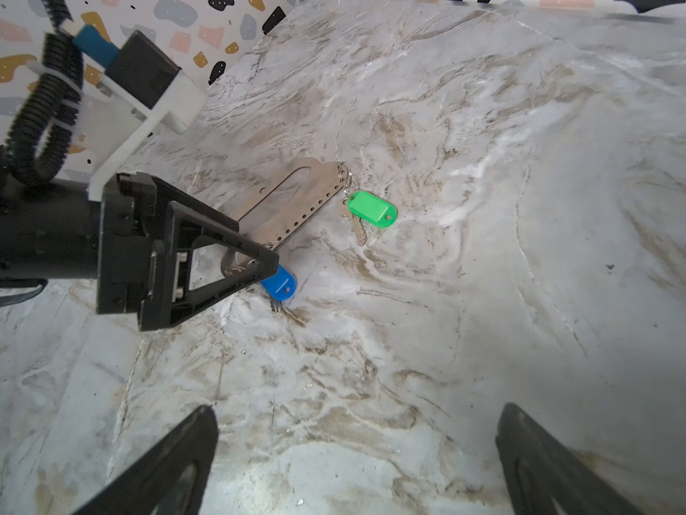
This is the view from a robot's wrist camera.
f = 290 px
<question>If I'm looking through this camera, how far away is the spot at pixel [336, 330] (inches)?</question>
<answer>8.4 inches</answer>
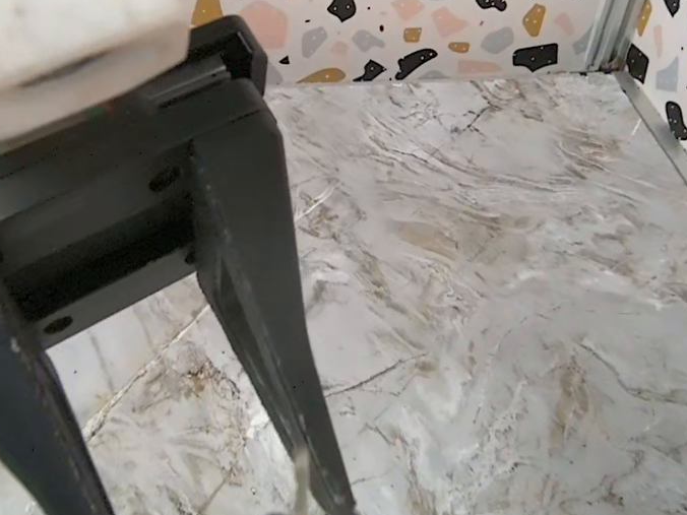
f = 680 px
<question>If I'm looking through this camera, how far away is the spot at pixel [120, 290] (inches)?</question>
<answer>7.1 inches</answer>
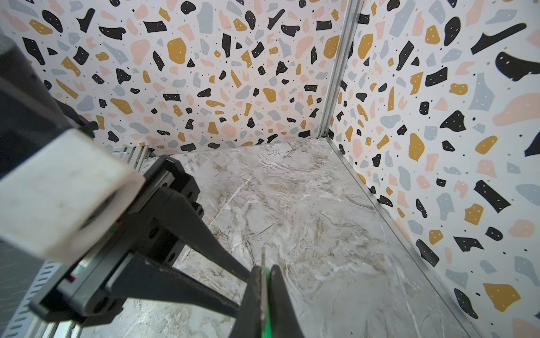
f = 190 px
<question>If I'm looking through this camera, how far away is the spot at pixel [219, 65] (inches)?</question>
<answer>24.4 inches</answer>
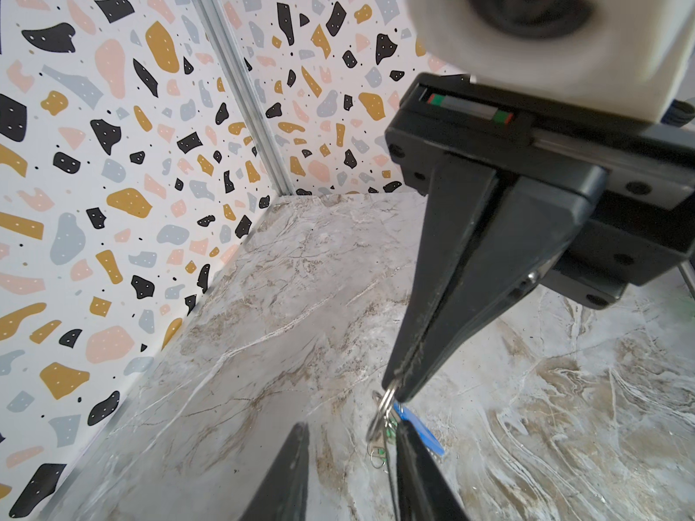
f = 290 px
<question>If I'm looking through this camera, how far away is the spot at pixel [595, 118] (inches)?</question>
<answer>3.4 inches</answer>
